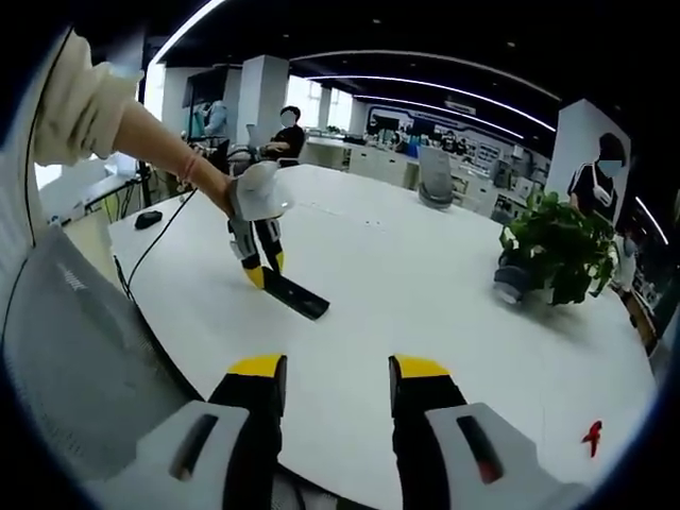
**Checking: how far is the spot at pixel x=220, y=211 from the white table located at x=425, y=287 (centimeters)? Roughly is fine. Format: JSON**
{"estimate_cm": 62}

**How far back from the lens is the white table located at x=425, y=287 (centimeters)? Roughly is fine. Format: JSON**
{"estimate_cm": 44}

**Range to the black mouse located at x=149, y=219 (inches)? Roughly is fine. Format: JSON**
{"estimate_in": 20}

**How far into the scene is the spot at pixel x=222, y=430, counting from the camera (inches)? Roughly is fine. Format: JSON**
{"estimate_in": 2}

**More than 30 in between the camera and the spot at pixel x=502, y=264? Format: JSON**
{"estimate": false}

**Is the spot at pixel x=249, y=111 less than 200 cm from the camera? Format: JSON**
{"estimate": false}

